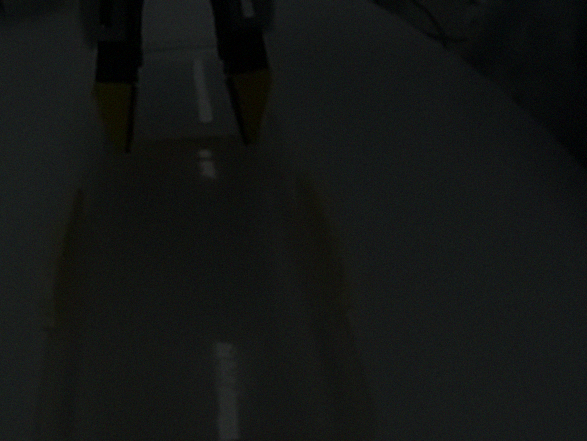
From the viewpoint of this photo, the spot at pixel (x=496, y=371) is 15.7 centimeters away.
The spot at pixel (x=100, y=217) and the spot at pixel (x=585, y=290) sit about 25.6 centimeters from each other.
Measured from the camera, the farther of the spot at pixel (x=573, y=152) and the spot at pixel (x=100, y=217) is the spot at pixel (x=573, y=152).
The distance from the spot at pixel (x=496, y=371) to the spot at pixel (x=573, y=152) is 28.4 centimeters.
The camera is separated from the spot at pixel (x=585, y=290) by 20.3 centimeters.
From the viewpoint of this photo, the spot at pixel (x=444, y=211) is 23.3 centimeters away.
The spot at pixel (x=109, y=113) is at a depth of 20.9 centimeters.
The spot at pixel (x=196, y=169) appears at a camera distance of 22.8 centimeters.
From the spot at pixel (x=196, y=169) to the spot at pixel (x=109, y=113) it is 5.5 centimeters.
